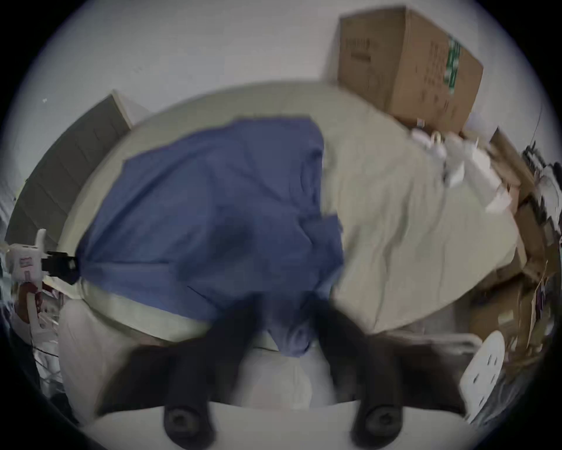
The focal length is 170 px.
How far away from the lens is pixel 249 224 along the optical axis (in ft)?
0.563

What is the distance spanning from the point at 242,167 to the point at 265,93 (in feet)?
1.242

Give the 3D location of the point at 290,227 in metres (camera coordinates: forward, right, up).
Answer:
(0.165, 0.010, -0.002)

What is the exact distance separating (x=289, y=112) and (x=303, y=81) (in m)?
0.284

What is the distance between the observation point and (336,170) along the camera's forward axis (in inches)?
9.14

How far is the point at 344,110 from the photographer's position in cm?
32.5

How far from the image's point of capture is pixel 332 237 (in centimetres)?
15.4

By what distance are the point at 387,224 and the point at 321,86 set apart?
1.665ft

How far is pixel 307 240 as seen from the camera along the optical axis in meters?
0.158

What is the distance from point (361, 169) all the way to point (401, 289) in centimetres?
18.1

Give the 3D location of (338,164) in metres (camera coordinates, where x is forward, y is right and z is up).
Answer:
(0.238, 0.090, 0.094)

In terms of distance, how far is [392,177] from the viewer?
223 mm

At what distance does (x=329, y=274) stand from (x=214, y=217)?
0.136 metres

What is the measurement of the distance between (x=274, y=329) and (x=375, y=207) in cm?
19.0

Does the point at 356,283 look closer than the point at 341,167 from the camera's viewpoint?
Yes

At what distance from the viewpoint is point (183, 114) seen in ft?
1.325

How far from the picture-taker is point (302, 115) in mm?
312

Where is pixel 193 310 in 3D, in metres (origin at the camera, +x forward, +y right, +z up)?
(0.135, -0.086, -0.084)

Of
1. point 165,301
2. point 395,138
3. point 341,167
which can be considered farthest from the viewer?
point 395,138

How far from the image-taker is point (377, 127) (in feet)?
0.953

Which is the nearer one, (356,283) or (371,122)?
(356,283)

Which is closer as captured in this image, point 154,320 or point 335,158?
point 154,320

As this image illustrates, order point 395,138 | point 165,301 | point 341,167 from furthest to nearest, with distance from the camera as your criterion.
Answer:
point 395,138, point 341,167, point 165,301
